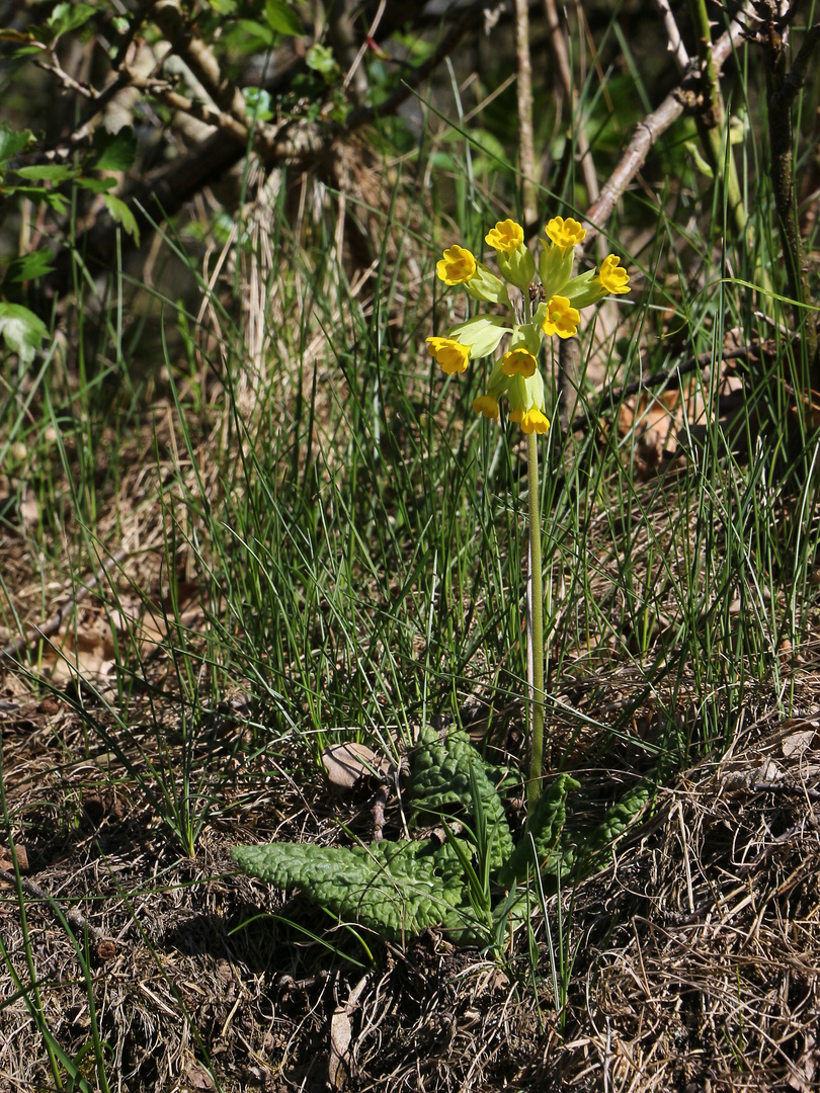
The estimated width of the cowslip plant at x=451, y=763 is 4.4 inches.
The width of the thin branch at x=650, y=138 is 0.3 inches.
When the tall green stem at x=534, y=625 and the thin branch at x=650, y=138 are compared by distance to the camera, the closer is the tall green stem.
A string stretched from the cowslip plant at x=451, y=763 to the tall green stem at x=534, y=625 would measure 2.1 inches.
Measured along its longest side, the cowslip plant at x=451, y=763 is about 7.6 inches.
